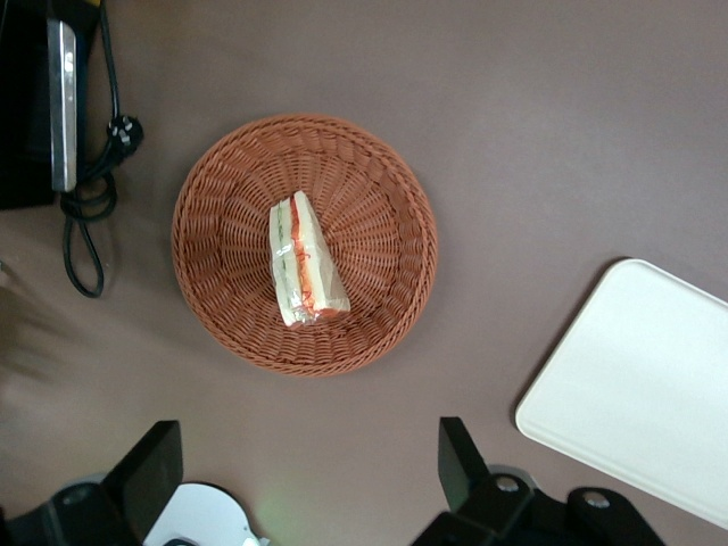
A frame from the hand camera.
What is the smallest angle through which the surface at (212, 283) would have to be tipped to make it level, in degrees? 59 deg
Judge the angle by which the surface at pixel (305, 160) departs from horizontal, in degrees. 1 deg
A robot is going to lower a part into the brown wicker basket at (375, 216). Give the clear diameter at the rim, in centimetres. 27.2 centimetres
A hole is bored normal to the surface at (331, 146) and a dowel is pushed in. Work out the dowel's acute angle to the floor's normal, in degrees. 59 deg
